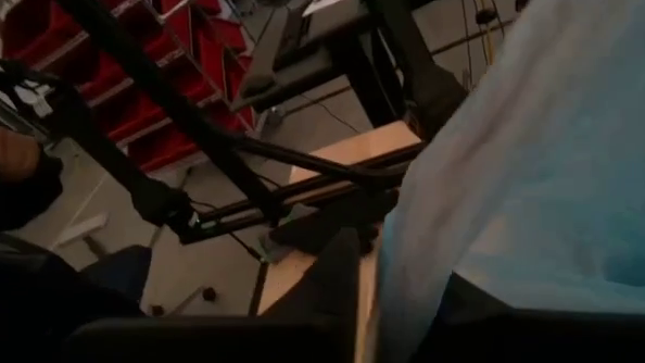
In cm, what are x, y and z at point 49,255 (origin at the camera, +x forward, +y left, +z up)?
(148.3, 113.7, -31.0)

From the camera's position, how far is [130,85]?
7.771ft

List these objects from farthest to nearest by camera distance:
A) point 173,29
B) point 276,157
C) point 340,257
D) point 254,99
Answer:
point 173,29 > point 254,99 > point 276,157 > point 340,257

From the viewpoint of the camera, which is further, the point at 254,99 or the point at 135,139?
the point at 135,139

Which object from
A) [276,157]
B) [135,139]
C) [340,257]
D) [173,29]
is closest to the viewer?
[340,257]

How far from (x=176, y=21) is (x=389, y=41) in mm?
2007

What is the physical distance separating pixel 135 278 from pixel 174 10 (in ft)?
4.843

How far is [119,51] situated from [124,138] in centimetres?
237.3

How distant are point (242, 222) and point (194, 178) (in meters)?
2.316

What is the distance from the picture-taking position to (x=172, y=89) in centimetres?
54.6

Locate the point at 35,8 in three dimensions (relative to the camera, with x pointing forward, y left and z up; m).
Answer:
(2.204, 1.762, 1.063)

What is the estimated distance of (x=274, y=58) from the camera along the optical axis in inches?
44.81

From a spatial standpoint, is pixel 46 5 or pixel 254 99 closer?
pixel 254 99

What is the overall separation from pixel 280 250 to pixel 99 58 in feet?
7.534

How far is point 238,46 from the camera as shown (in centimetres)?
276.4

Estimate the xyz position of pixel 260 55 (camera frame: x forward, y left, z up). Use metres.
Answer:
(1.271, 0.223, 0.449)

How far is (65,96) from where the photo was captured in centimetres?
60.8

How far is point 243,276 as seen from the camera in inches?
72.30

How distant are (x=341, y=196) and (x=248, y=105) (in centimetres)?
55.9

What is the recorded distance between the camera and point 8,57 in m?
2.117

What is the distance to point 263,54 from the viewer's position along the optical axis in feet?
4.100

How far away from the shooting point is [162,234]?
8.452ft

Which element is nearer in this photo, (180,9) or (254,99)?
(254,99)
